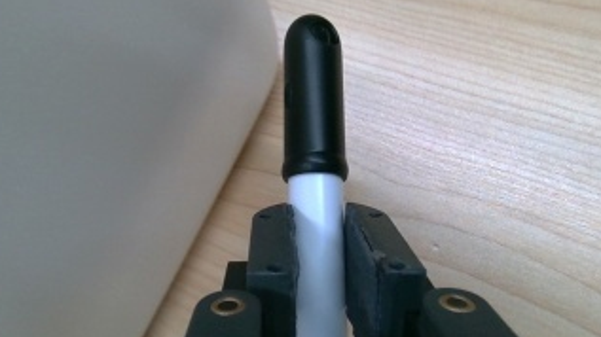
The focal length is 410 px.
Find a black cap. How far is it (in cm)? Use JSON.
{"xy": [315, 103], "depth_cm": 9.5}
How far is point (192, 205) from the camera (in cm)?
14.5
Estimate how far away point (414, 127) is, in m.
0.16
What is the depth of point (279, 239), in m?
0.08
